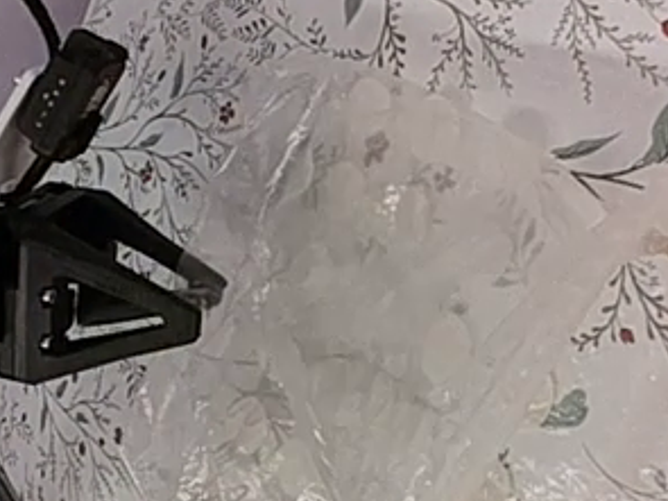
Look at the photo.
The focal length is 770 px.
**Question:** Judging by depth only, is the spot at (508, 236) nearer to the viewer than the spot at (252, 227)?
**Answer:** Yep.

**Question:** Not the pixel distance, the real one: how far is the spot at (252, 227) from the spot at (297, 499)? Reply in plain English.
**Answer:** approx 14.7 cm

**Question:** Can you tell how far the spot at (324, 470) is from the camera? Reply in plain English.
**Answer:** Around 35.5 cm.

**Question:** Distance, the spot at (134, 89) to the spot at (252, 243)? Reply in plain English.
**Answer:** I get 19.6 cm.

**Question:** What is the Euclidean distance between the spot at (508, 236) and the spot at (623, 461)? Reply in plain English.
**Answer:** My estimate is 9.9 cm.

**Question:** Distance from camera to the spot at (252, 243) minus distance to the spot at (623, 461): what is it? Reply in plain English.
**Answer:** It's 16.5 cm deeper.

